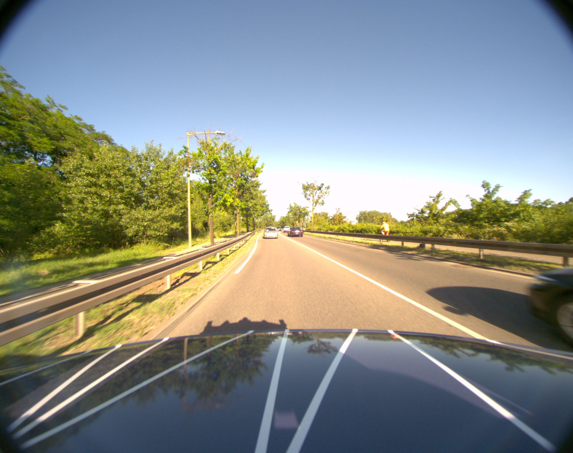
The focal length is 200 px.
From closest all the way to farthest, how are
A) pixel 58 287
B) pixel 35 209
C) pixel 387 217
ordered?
pixel 58 287
pixel 35 209
pixel 387 217

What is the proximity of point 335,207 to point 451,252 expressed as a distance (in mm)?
30543

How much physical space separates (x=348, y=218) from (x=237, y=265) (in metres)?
34.6

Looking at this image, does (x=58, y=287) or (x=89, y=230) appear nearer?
(x=58, y=287)

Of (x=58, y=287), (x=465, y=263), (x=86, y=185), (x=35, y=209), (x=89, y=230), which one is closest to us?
(x=58, y=287)

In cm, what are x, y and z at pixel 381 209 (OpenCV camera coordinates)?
(1371, -278, 2942)

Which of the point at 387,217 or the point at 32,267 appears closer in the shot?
the point at 32,267

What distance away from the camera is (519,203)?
34.1 feet

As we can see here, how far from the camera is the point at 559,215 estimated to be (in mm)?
8709

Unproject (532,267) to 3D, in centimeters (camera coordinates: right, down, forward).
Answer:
(760, 121, 624)

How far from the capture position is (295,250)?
13279 mm

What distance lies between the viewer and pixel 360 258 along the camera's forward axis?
941 cm

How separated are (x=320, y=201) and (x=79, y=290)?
105 ft

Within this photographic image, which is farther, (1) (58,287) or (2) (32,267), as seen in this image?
(2) (32,267)

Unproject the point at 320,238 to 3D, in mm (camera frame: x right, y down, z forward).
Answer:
(3887, 1125, 23925)

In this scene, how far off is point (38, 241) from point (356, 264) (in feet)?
45.9

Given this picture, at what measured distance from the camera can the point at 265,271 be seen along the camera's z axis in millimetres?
7319

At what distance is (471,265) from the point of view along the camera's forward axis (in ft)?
22.7

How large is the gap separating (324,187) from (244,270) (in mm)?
29423

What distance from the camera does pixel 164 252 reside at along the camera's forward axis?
548 inches

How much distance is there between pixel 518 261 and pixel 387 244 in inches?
284

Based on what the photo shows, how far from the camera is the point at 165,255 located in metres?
11.4

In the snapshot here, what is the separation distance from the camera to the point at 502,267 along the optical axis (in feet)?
20.2
